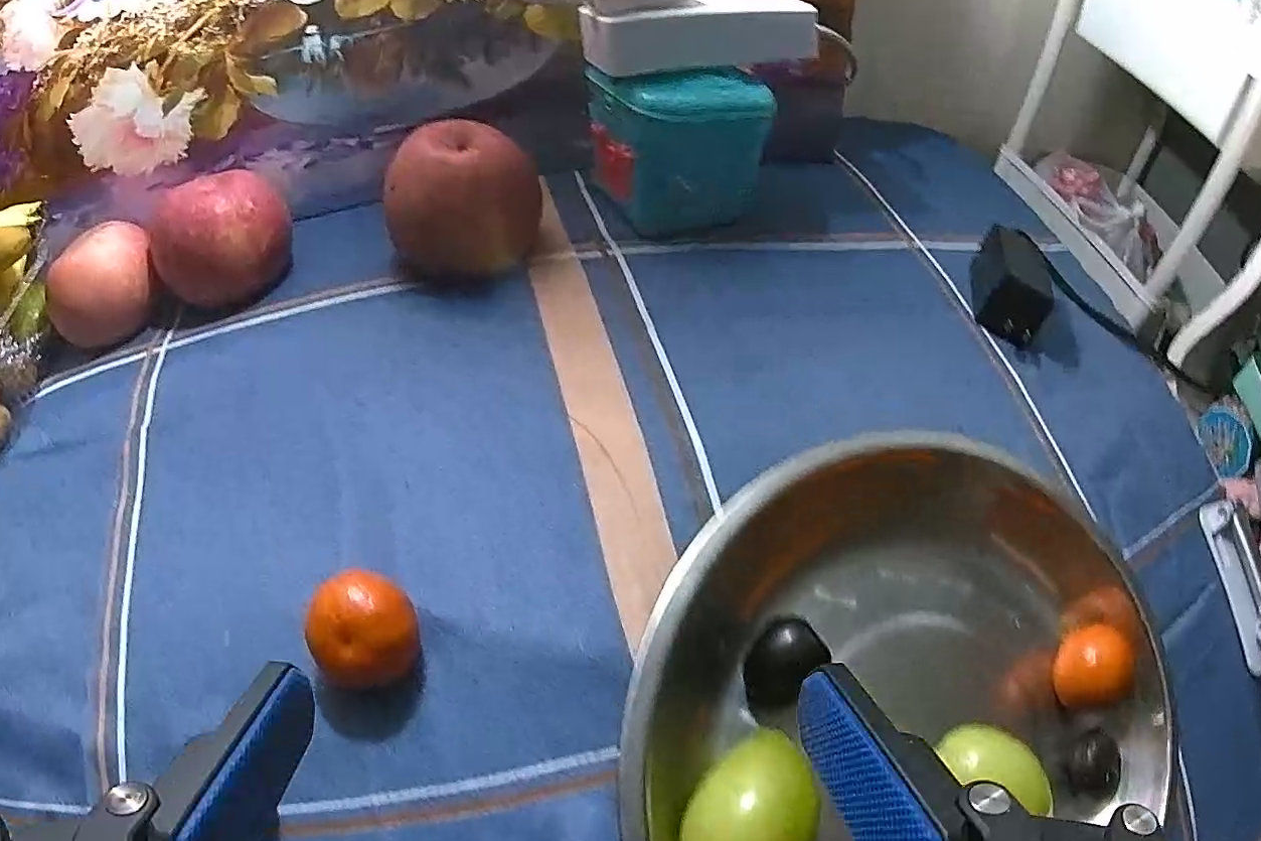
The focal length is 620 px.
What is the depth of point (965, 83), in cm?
37.2
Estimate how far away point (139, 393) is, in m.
0.256
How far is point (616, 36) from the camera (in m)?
0.220
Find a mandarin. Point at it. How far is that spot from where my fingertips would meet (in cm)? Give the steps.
Where the fingertips would meet: pixel (556, 667), depth ≈ 12.9 cm
Mandarin: pixel (361, 628), depth ≈ 17.5 cm
Ahead = object depth − fingertip depth = 17.5 − 12.9 = 4.6 cm
Right of the fingertips ≈ -5.8 cm
Down from the fingertips ≈ 0.3 cm
Distance = √(ahead² + right² + down²) = √(4.6² + (-5.8)² + 0.3²) = 7.4 cm
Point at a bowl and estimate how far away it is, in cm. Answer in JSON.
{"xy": [908, 491], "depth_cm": 20.8}
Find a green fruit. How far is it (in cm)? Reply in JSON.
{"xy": [747, 818], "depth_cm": 14.2}
